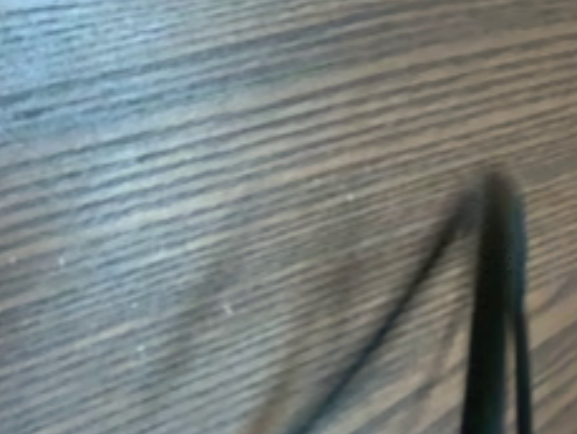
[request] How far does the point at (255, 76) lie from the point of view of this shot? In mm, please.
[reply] ~211 mm
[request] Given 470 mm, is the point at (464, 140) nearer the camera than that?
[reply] yes
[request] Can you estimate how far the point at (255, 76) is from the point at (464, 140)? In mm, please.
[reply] ~61 mm
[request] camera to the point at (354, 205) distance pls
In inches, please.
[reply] ~8.7 in
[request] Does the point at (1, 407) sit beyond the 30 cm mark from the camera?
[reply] no
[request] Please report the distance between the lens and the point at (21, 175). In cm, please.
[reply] ~19.5 cm
